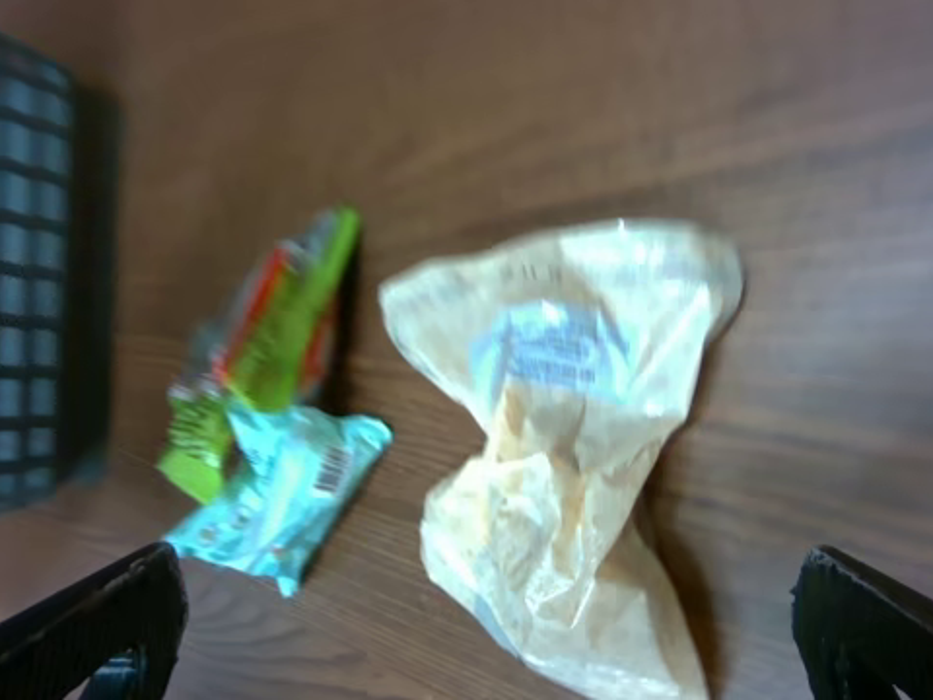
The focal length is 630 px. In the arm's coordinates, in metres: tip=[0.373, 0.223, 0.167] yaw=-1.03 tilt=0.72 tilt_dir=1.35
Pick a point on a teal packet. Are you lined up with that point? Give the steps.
Teal packet: pixel (255, 531)
Going straight down, the gripper lands at: (734, 456)
Gap right in the picture ≈ -0.230 m
Gap up in the picture ≈ -0.052 m
Picture right, in the arm's axes = (cos(yaw), sin(yaw)) = (cos(-1.03), sin(-1.03)) = (0.515, -0.857)
Picture up, in the arm's axes = (-sin(yaw), cos(yaw)) = (0.857, 0.515)
Move = gap right × picture right + gap up × picture up = -0.230 × (0.515, -0.857) + (-0.052) × (0.857, 0.515) = (-0.163, 0.170) m
New position = tip + move = (0.373, 0.223) + (-0.163, 0.170) = (0.210, 0.393) m
Length of the move = √((-0.163)² + 0.170²) = 0.236 m
Lined up (within 0.02 m)? 0.236 ≥ 0.02, so no
